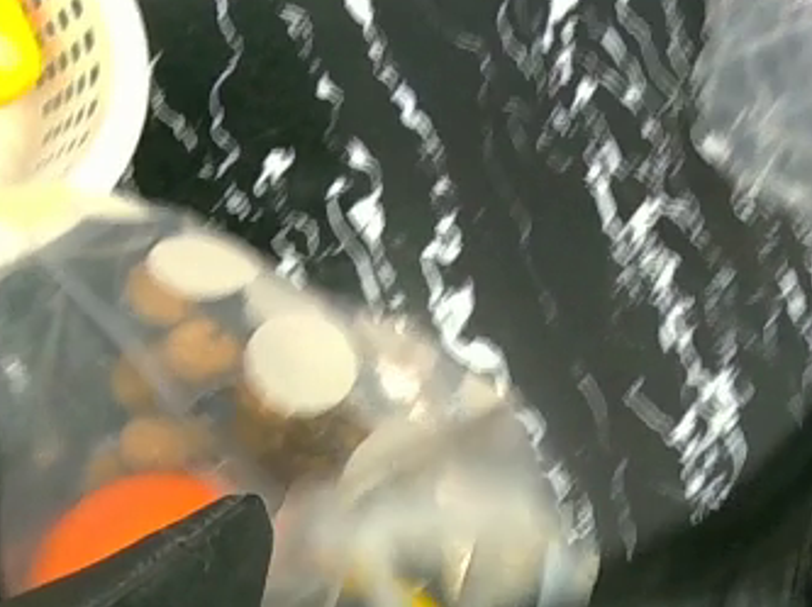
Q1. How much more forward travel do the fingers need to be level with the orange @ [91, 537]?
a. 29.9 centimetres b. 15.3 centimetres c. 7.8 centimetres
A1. c.

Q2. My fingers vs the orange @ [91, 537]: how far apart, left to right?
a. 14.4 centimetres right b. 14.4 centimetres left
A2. b.

